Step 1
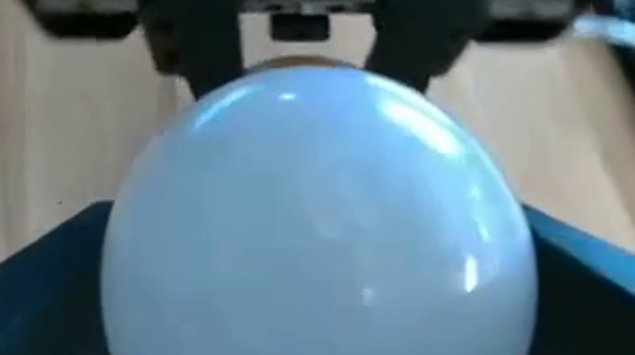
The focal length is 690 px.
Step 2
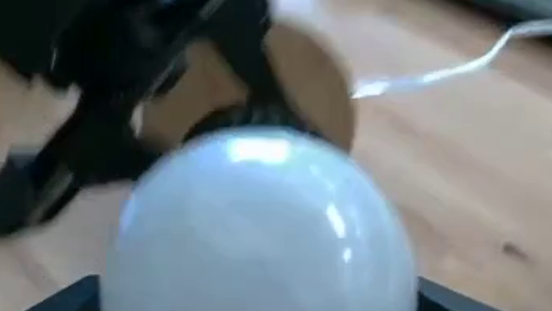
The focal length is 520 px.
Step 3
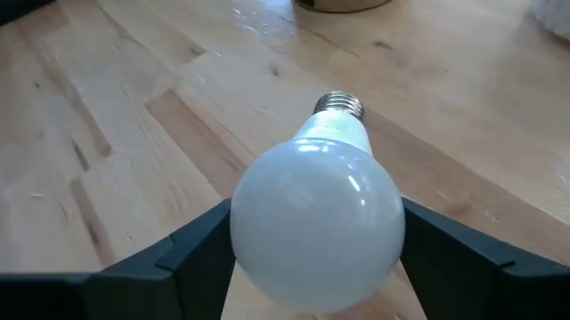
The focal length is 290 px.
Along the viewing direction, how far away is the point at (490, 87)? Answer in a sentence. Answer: The scene depth at the point at (490, 87) is 221 mm.
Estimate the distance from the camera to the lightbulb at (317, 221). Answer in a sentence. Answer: The lightbulb at (317, 221) sits 78 mm from the camera.
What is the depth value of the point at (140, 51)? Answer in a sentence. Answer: The camera is separated from the point at (140, 51) by 331 mm.
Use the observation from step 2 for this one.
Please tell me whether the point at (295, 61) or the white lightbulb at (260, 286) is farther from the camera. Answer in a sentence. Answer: Comparing the point at (295, 61) with the white lightbulb at (260, 286), the object at greater depth is the point at (295, 61).
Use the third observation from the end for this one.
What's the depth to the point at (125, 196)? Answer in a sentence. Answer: The distance between the lens and the point at (125, 196) is 86 mm.
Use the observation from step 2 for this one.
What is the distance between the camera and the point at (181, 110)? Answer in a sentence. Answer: Measured from the camera, the point at (181, 110) is 269 mm away.
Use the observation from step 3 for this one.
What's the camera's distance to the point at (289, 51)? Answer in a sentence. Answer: The point at (289, 51) lies at roughly 286 mm from the camera.
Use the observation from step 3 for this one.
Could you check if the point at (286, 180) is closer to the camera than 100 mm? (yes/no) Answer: yes
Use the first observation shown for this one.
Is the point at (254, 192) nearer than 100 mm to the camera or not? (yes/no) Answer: yes
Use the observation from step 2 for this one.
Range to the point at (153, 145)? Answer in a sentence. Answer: In camera coordinates, the point at (153, 145) has a depth of 195 mm.
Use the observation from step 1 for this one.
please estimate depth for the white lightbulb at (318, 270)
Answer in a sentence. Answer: The estimated depth of the white lightbulb at (318, 270) from the camera is 78 mm.
